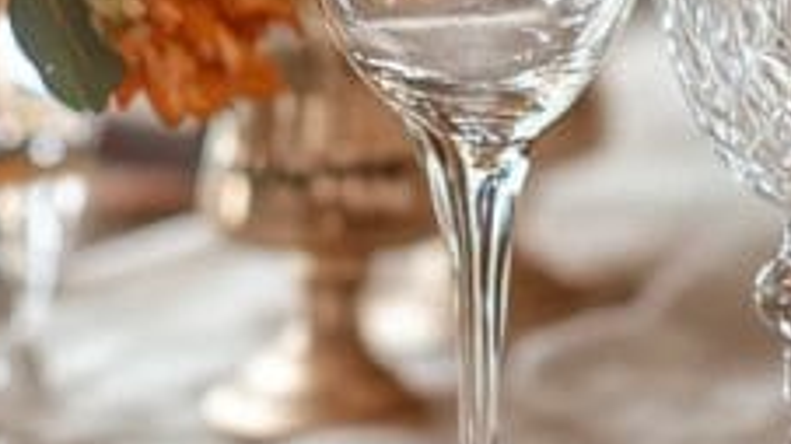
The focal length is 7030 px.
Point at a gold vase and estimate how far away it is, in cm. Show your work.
Position in the image: (330, 228)
Endpoints: (309, 431), (313, 33)
Size in pixels = √((313 − 309)² + (431 − 33)²) = 398 px
Physical size ≈ 9.0 cm
Depth = focal length × physical size / size in pixels = 7030 × 9.0 / 398 = 159.0 cm
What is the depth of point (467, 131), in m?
1.297
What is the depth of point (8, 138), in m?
1.556
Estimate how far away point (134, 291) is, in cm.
167.7
